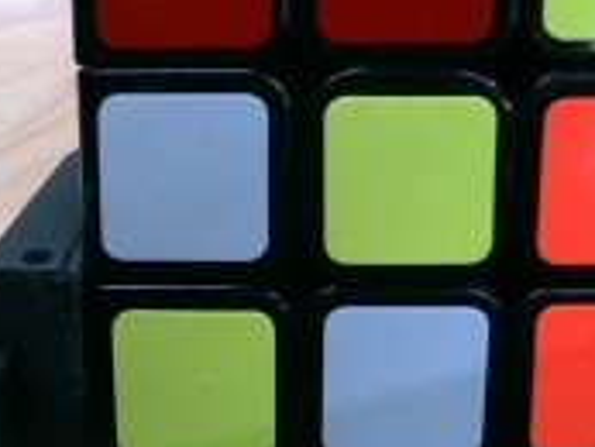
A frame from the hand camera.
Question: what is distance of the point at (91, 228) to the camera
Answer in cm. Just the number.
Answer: 7.4

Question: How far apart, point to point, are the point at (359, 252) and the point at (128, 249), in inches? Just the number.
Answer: 0.9

